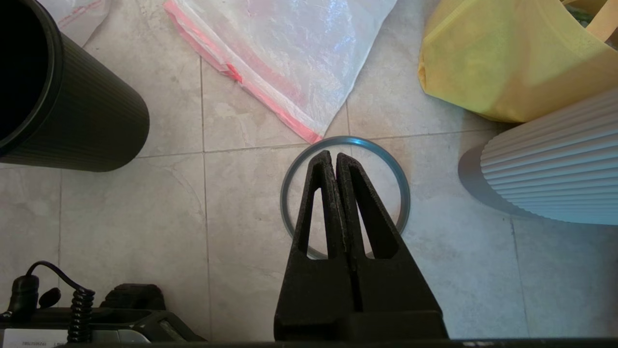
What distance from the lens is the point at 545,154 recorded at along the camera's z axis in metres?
0.383

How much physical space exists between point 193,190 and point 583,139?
623 millimetres

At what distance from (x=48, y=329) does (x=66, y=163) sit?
0.264 metres

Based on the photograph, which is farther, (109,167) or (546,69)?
(109,167)

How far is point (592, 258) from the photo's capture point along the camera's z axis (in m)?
0.614

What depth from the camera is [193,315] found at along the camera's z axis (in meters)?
0.601

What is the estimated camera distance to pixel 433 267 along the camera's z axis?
612 mm

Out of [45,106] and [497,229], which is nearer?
[45,106]

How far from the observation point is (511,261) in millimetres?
613

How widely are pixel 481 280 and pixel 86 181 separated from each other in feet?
2.747

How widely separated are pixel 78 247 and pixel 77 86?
14.46 inches

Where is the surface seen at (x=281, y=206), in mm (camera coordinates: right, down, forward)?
(-62, 60, 618)

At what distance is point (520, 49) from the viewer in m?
0.422

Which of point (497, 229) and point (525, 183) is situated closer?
point (525, 183)

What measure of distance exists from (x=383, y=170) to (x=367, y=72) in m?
0.208

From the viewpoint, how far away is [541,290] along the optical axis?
606mm

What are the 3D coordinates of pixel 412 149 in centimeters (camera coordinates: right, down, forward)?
(20.4, -5.5, 62.9)

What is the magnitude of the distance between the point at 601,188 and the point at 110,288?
0.803 m

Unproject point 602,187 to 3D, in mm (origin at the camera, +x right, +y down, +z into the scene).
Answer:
(315, 13, 329)

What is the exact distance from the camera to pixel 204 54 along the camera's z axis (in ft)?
2.094

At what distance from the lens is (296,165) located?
62.6 cm
